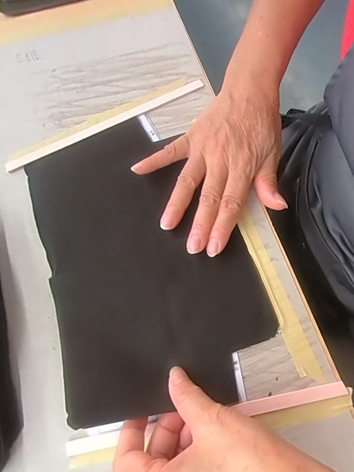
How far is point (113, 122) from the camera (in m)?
0.328
